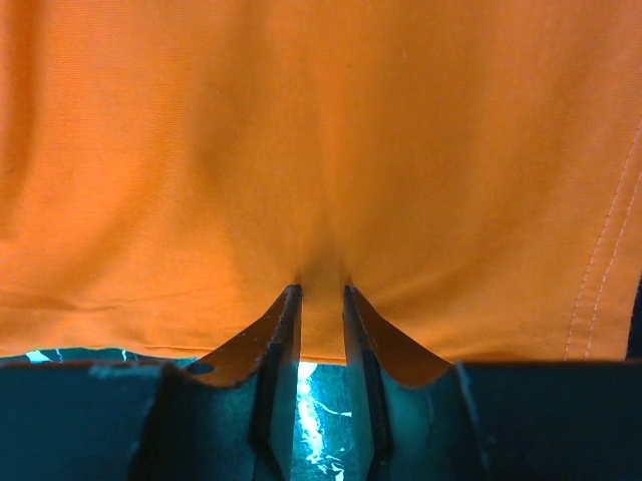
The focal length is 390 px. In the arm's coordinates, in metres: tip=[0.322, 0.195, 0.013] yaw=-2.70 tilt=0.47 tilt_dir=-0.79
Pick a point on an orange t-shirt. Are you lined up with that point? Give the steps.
Orange t-shirt: pixel (206, 154)
Spot straight below the gripper: (322, 289)
Error right in the image ~ -0.040 m
Error up in the image ~ 0.052 m
Image right, in the arm's axes = (cos(yaw), sin(yaw)) = (cos(-2.70), sin(-2.70)) = (-0.904, -0.427)
Image up, in the arm's axes = (-sin(yaw), cos(yaw)) = (0.427, -0.904)
Move = error right * image right + error up * image up = -0.040 * (-0.904, -0.427) + 0.052 * (0.427, -0.904) = (0.058, -0.030) m
New position = tip + move = (0.322, 0.195) + (0.058, -0.030) = (0.380, 0.165) m
Length of the move = sqrt(0.058**2 + (-0.030)**2) = 0.065 m
Lined up (within 0.02 m)? 0.065 >= 0.02, so no
